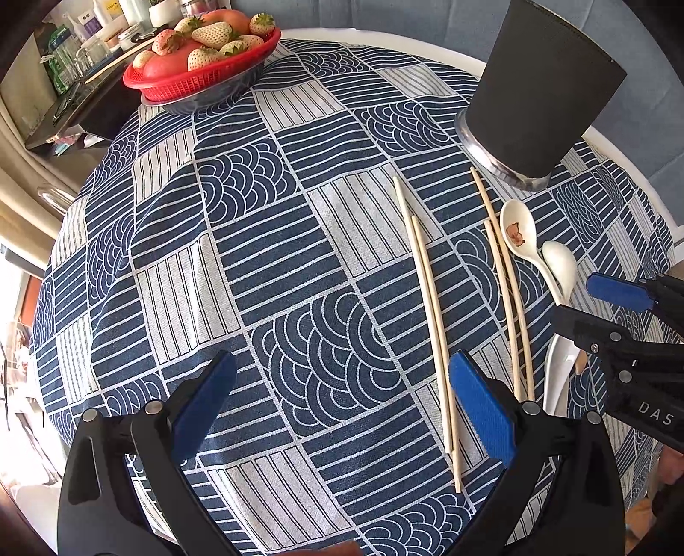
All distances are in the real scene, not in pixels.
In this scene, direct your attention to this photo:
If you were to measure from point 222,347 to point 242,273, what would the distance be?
50mm

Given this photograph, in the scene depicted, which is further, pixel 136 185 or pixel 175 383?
pixel 136 185

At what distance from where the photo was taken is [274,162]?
0.191 metres

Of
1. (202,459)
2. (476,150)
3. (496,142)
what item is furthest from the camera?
(476,150)

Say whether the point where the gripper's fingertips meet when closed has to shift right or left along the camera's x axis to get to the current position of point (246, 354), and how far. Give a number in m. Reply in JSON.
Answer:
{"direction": "left", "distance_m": 0.057}

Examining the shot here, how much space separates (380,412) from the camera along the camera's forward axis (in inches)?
5.42

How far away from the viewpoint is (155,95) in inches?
6.24

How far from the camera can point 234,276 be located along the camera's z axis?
16.2 centimetres

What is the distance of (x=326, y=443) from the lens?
0.132 m

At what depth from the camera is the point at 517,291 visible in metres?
0.157

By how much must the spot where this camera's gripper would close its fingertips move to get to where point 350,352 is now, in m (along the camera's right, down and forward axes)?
(0.006, 0.008, 0.019)

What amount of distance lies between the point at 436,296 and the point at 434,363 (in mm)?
42

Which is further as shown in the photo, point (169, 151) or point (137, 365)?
point (169, 151)

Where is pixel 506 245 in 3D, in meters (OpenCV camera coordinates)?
(0.126, -0.025, 0.171)

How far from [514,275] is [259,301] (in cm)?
17.7

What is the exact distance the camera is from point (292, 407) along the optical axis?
0.138m

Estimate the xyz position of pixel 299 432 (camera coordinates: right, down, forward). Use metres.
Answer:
(-0.025, 0.090, 0.134)

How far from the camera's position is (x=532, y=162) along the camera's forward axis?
167 millimetres

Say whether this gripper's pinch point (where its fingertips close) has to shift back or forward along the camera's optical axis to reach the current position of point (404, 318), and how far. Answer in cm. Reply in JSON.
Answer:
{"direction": "forward", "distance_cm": 2.5}

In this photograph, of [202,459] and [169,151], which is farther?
[169,151]

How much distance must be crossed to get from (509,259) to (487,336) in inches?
2.36

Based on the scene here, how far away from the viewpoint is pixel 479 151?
0.641ft

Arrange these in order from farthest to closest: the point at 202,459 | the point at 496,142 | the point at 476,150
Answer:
the point at 476,150, the point at 496,142, the point at 202,459

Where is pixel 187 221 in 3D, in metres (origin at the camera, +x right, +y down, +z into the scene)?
(-0.118, -0.043, 0.174)

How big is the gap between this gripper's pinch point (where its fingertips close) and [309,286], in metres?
0.046

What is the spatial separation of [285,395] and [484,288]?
5.74 inches

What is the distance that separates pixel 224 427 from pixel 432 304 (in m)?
0.151
